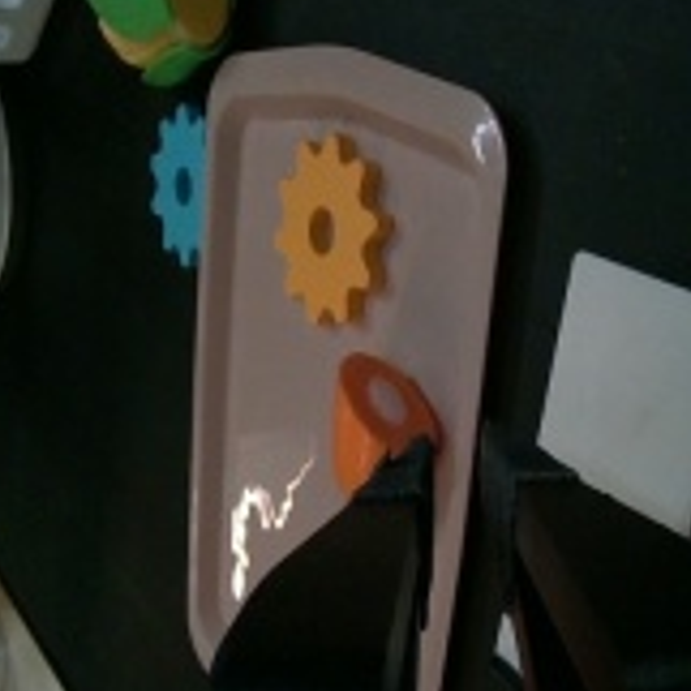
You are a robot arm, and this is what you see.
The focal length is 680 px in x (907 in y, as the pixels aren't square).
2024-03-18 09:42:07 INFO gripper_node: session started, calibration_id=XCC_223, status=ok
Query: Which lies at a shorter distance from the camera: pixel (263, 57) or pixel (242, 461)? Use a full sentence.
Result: Of pixel (242, 461) and pixel (263, 57), the one nearer the lens is pixel (263, 57).
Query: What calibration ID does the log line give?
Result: The calibration ID in the log line is XCC_223.
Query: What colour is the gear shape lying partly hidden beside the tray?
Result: The gear shape beside the tray is blue.
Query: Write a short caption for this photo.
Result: A gripper reaches over a pale tray holding toy-like pieces on a dark surface.
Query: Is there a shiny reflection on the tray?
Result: Yes, there is.
